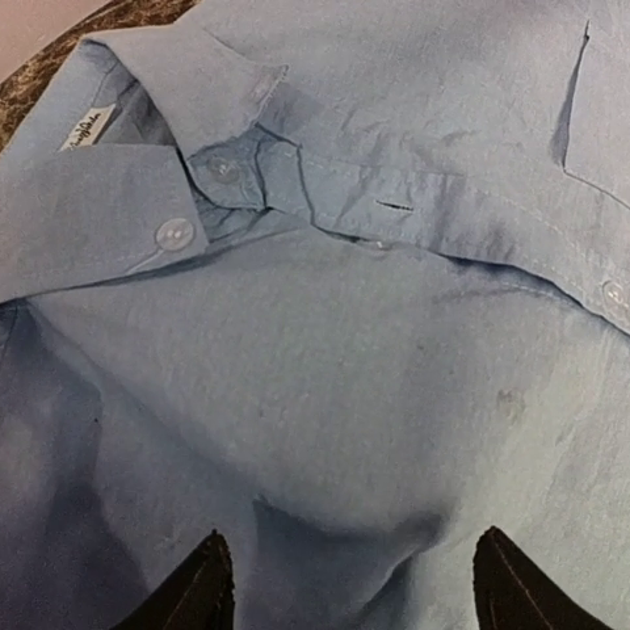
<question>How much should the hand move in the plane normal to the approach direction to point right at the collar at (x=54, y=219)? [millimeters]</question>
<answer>95 mm left, then 66 mm up</answer>
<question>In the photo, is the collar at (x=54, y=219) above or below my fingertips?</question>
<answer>above</answer>
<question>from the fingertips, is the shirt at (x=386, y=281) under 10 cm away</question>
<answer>yes</answer>
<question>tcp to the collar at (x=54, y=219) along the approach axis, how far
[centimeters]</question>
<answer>6.0 cm</answer>
